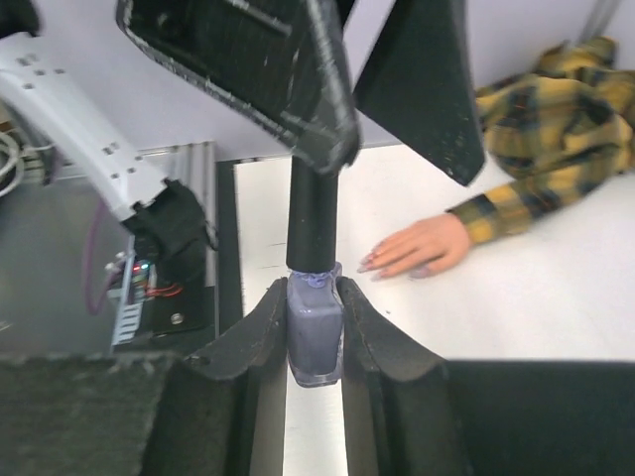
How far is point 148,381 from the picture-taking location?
3.3cm

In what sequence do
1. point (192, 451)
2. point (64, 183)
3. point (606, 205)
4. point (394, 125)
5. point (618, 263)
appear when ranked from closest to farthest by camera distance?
point (192, 451), point (394, 125), point (618, 263), point (606, 205), point (64, 183)

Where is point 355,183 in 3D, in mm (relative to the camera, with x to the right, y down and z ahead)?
(65, -103, 680)

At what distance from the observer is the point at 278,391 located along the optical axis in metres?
0.097

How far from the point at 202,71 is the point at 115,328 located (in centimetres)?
48.4

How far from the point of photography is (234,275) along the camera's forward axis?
0.556m

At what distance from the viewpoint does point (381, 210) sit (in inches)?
24.98

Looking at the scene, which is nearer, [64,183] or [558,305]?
[558,305]

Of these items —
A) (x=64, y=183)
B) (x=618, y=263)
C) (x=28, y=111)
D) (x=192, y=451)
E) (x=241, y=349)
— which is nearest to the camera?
(x=192, y=451)

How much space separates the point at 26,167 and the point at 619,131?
101.0 cm

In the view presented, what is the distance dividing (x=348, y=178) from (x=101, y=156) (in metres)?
0.406

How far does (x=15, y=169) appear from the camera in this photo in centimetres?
66.8

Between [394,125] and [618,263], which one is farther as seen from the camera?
[618,263]

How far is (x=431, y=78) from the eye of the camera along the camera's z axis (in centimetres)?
15.9

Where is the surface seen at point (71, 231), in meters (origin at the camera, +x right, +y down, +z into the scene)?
(-0.392, -0.018, 0.610)

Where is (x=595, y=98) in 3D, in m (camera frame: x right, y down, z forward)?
(0.440, -0.229, 0.608)

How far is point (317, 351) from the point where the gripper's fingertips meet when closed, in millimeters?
39

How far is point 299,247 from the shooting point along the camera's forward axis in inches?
4.39

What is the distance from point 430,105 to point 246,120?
2.114ft

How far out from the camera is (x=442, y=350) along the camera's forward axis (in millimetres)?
475

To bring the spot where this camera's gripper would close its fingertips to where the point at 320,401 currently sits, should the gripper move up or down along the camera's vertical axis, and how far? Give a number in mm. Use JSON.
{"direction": "down", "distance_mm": 162}

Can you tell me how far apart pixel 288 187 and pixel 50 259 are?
38.3cm

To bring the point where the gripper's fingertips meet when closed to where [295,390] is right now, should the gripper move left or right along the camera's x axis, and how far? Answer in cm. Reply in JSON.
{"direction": "left", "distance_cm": 2.6}

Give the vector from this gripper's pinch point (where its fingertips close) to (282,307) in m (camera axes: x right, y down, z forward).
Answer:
(-0.009, 0.001, -0.037)

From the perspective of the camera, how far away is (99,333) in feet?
1.623

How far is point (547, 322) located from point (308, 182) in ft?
1.663

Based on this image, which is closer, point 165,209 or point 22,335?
point 165,209
